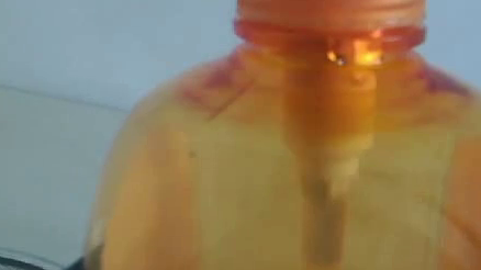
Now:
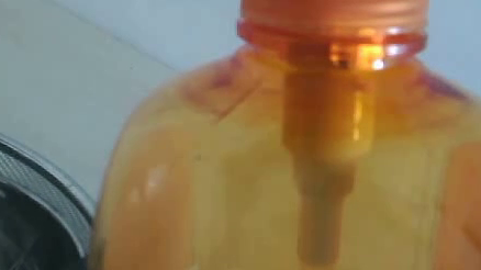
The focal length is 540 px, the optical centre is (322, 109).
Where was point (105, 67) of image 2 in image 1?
[110, 143]
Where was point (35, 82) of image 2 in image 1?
[45, 180]
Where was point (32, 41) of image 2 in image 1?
[35, 141]
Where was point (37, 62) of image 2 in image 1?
[44, 160]
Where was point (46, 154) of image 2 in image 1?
[68, 247]
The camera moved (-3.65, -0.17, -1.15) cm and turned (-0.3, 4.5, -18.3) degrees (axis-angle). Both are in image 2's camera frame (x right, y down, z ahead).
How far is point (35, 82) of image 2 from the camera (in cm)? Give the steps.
Same point in image 1: (45, 180)
Lens distortion: small
With the camera's turn undone = (45, 180) rotated by (0.3, -4.5, 18.3) degrees = (-19, 79)
Shift in x = -19 - 35 = -54 px
Pixels from centre = -19 - 322 = -341 px
Depth = (focal length * move right - pixels from centre * move ahead) / shift = (540 * (-3.65) - (-341) * (-1.15)) / (-54) = (-1971 - 392.15) / (-54) = -2363.15 / (-54) = 43.8 cm
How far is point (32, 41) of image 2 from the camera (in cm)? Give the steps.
Same point in image 1: (35, 141)
Lens distortion: small
With the camera's turn undone = (35, 141) rotated by (0.3, -4.5, 18.3) degrees = (-16, 37)
Shift in x = -16 - 32 = -48 px
Pixels from centre = -16 - 322 = -338 px
Depth = (focal length * move right - pixels from centre * move ahead) / shift = (540 * (-3.65) - (-338) * (-1.15)) / (-48) = (-1971 - 388.7) / (-48) = -2359.7 / (-48) = 49.2 cm
